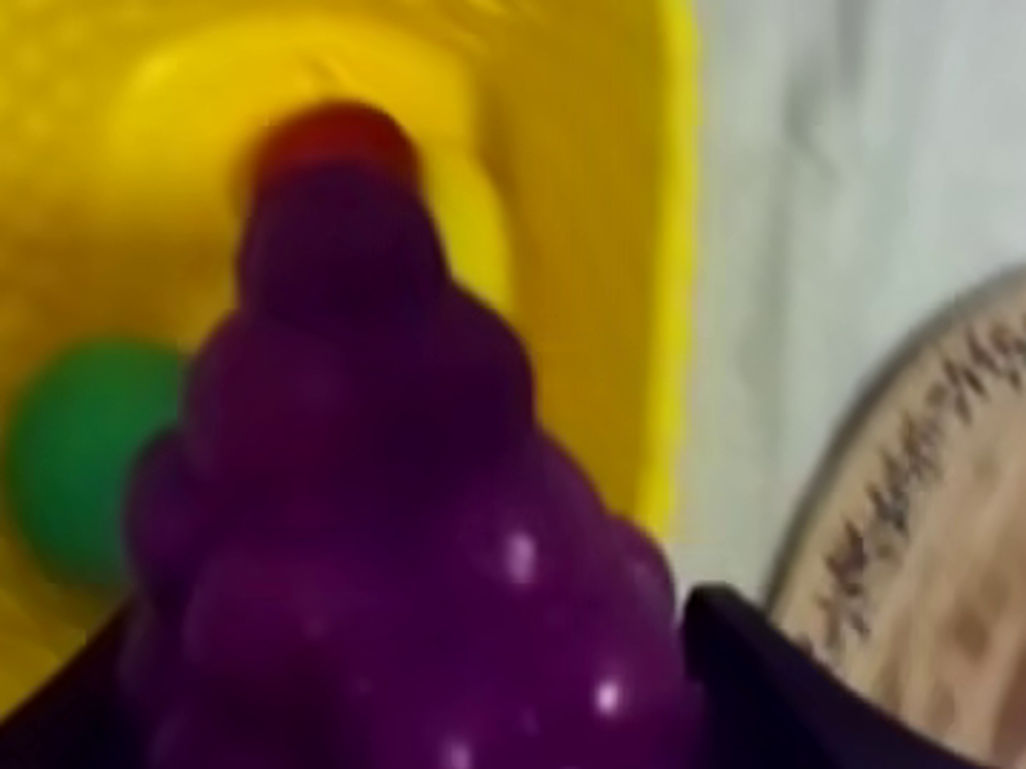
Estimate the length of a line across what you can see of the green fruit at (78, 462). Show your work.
Physical size ≈ 6.5 cm
Edge pixels: (45, 565), (118, 339)
Apparent size = √((118 − 45)² + (565 − 339)²) = 237 px
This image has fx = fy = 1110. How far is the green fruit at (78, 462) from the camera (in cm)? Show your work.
Distance from the camera = focal length × physical size / apparent size = 1110 × 6.5 / 237 = 30.4 cm
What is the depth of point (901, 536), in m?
0.34
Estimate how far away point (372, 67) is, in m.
0.36
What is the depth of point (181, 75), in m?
0.36
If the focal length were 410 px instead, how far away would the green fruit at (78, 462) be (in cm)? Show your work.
Distance from the camera = focal length × physical size / apparent size = 410 × 6.5 / 237 = 11.2 cm
